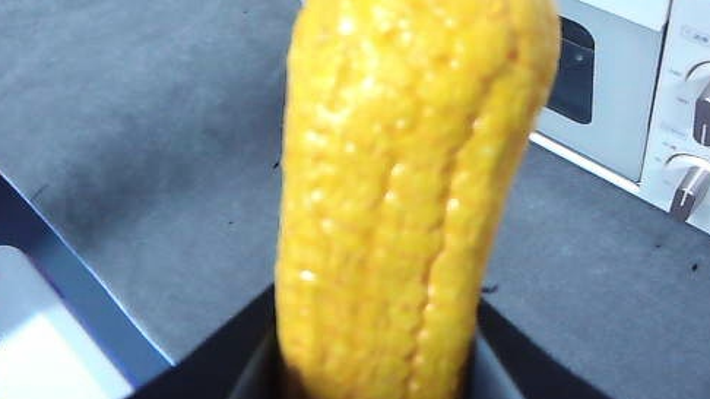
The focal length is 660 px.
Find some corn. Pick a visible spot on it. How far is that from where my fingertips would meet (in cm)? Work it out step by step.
Where the fingertips would meet: at (368, 300), depth ≈ 13.4 cm
Corn: at (403, 218), depth ≈ 8.7 cm
Ahead = object depth - fingertip depth = 8.7 - 13.4 = -4.7 cm
Right of the fingertips ≈ 0.5 cm
Down from the fingertips ≈ -2.0 cm
Straight-line distance = √(ahead² + right² + down²) = √((-4.7)² + 0.5² + (-2.0)²) = 5.1 cm
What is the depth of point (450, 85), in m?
0.082
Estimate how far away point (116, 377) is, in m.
0.462
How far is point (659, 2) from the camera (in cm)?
27.7
